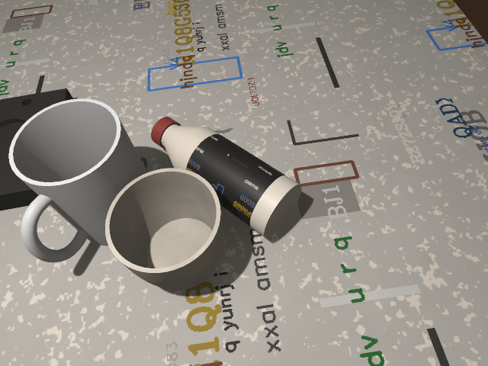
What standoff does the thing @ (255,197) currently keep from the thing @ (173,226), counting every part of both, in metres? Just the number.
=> 0.008
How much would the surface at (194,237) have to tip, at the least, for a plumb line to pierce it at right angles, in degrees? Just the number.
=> 0
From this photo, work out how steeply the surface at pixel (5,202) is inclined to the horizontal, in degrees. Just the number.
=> 90
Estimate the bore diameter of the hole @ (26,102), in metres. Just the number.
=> 0.010
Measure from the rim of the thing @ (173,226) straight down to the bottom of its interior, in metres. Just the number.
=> 0.068
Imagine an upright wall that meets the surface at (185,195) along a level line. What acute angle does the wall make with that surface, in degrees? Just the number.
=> 5
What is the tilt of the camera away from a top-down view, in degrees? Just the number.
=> 32
